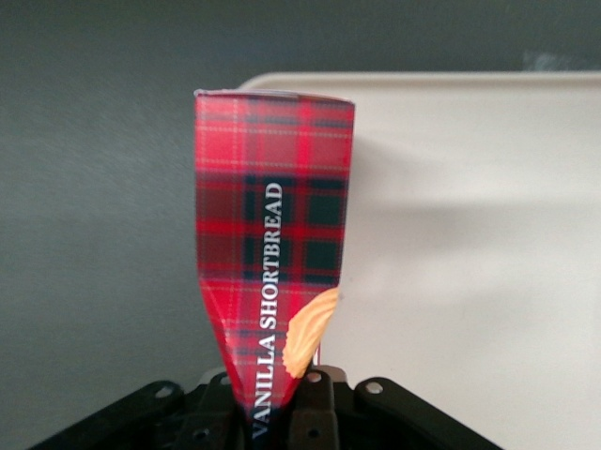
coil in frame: False
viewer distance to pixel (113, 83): 200mm
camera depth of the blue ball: Not in this picture
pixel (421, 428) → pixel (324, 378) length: 34mm
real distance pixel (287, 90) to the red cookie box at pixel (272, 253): 140mm
